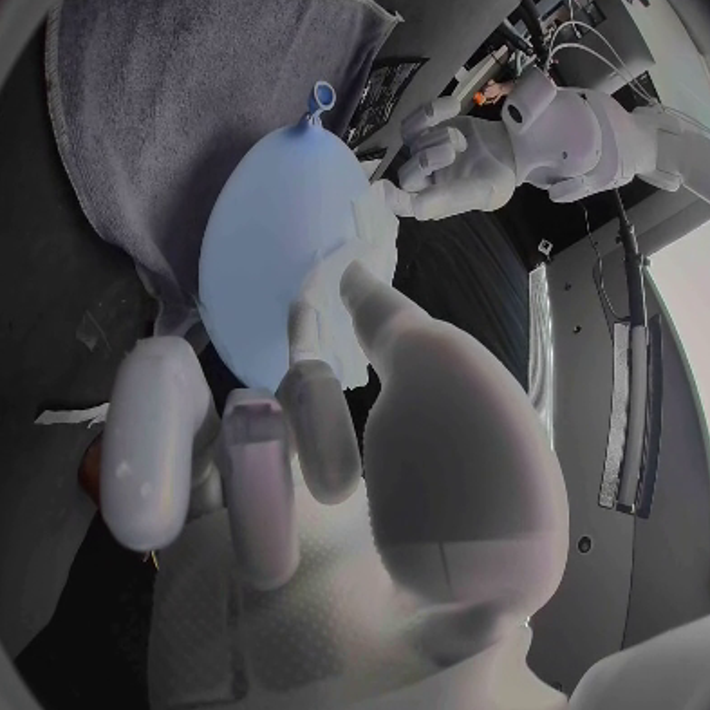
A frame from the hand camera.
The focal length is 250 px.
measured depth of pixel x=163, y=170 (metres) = 0.10
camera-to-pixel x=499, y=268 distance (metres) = 1.78
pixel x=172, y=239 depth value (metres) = 0.14
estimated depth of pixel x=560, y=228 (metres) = 1.86
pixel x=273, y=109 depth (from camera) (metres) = 0.15
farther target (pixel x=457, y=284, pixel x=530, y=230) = pixel x=530, y=230
